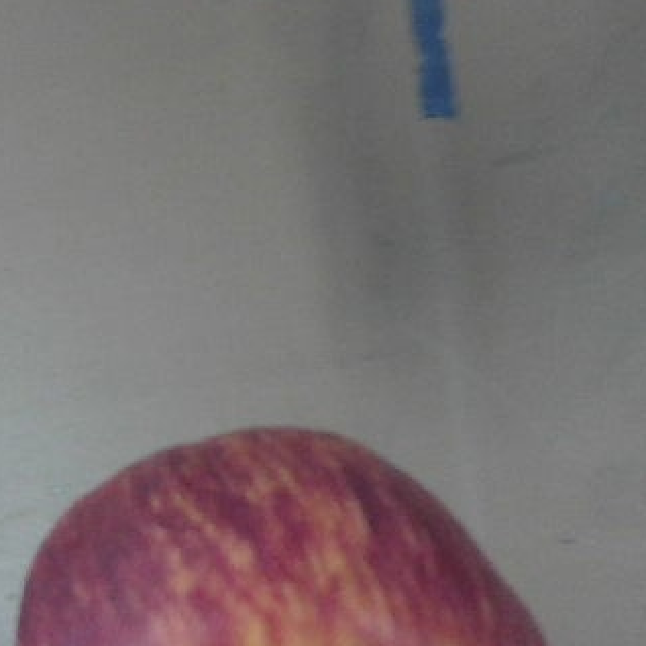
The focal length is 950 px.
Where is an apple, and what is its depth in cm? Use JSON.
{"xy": [257, 614], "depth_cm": 10.8}
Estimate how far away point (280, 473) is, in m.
0.12
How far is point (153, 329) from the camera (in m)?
0.28
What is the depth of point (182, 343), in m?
0.28
